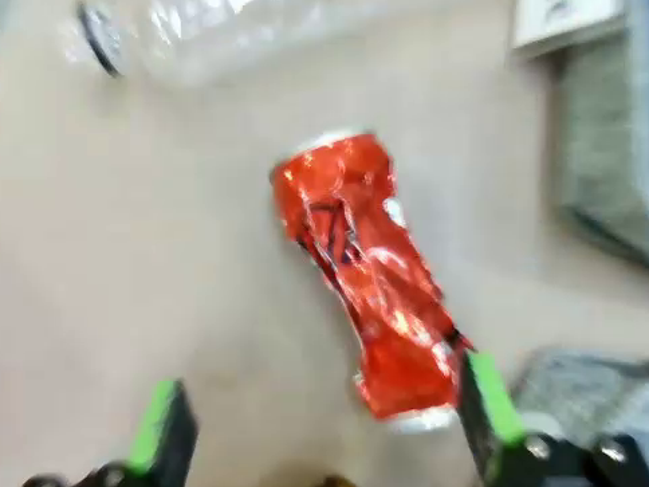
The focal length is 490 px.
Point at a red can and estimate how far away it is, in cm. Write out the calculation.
Location: (369, 283)
Edges: (316, 144), (434, 418)
Size in the image = √((434 - 316)² + (418 - 144)²) = 298 px
Physical size ≈ 12.0 cm
Depth = focal length · physical size / size in the image = 490 · 12.0 / 298 = 19.7 cm
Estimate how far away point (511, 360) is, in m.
0.23
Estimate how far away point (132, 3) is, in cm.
24.7
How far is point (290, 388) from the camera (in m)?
0.23
